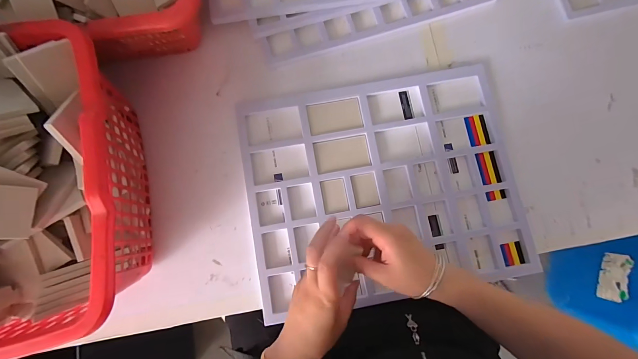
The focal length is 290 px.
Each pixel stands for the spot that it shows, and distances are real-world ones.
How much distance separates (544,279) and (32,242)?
4.866 feet

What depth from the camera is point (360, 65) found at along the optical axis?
0.51m

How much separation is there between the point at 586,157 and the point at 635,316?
0.71m

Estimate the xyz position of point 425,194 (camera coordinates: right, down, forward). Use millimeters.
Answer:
(176, 25, 472)

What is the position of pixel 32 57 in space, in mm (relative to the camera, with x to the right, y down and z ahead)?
(-312, -133, 312)

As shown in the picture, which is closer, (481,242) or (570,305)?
(481,242)

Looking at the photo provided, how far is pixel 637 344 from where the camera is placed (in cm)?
79.5

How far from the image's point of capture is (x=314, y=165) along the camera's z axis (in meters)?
0.47

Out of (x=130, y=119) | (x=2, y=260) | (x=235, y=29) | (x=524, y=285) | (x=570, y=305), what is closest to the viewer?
(x=2, y=260)

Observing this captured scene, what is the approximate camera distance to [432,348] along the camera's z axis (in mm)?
361

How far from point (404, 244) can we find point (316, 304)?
0.387ft

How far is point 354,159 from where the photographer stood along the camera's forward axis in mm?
475

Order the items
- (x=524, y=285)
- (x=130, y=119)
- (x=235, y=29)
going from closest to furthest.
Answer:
(x=130, y=119)
(x=235, y=29)
(x=524, y=285)

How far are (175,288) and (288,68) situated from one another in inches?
15.84

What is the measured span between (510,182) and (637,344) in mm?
806

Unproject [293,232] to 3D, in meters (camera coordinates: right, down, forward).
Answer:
(-0.040, 0.083, 0.451)

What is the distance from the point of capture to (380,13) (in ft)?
1.65

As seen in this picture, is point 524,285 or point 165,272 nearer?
point 165,272

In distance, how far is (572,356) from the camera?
0.28 metres

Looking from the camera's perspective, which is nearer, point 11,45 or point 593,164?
point 11,45

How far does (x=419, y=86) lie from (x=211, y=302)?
48.7 centimetres

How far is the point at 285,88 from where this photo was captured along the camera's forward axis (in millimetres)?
489

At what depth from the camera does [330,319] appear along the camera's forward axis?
310 mm
